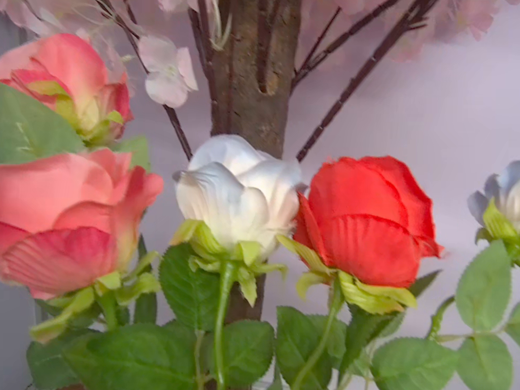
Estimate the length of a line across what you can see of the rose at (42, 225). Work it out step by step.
Physical size ~ 5.3 cm
Edges: (13, 283), (79, 154)
Size in pixels = sqrt((79 - 13)**2 + (283 - 154)**2) = 145 px
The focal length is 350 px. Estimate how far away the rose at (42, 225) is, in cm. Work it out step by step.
Depth = focal length * physical size / size in pixels = 350 * 5.3 / 145 = 12.8 cm
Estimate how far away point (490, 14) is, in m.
0.264
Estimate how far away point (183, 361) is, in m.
0.176
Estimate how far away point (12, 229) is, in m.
0.127
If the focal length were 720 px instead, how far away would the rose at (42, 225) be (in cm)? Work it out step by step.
Depth = focal length * physical size / size in pixels = 720 * 5.3 / 145 = 26.3 cm
